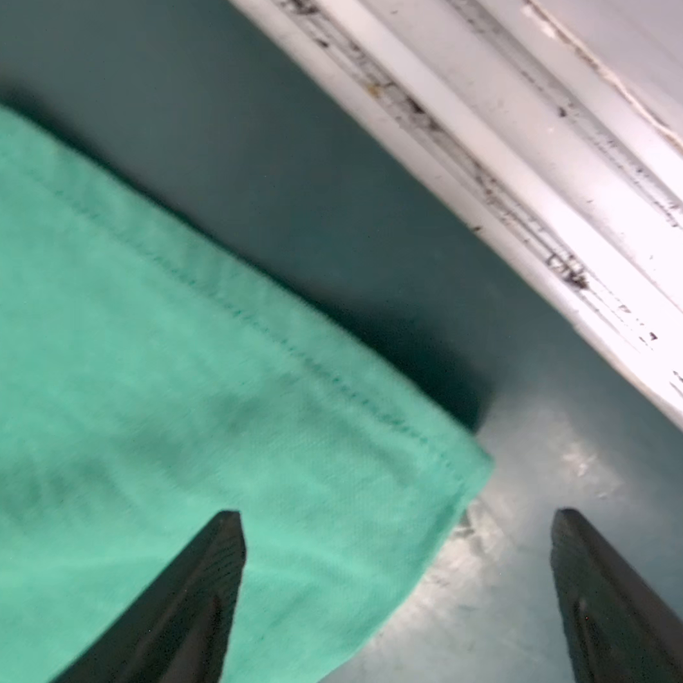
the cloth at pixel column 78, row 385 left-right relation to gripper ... left
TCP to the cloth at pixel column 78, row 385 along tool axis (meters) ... 0.052
